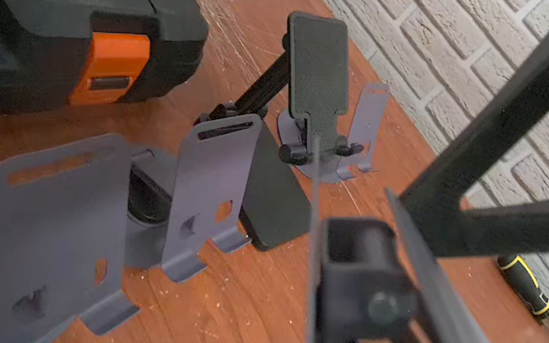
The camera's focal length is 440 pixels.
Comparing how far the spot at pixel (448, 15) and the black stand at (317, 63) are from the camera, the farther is the spot at pixel (448, 15).
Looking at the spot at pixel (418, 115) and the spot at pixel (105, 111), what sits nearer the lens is the spot at pixel (105, 111).
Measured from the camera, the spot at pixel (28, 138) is 28 centimetres away.
